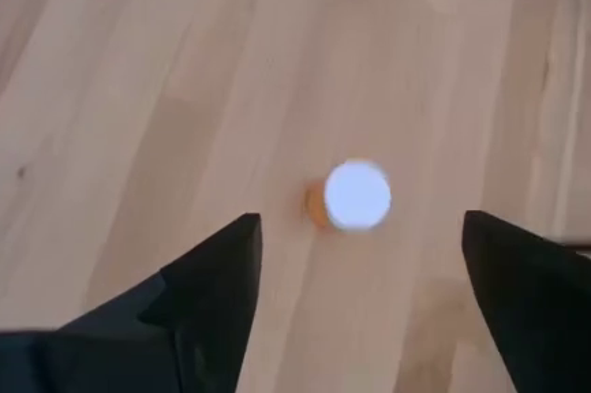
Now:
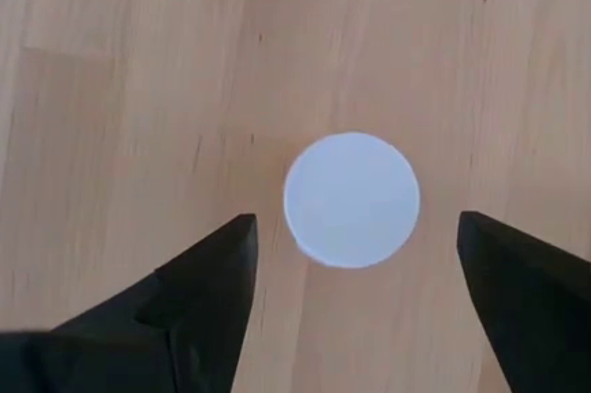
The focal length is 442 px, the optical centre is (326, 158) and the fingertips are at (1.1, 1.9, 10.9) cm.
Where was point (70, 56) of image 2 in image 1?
[191, 99]
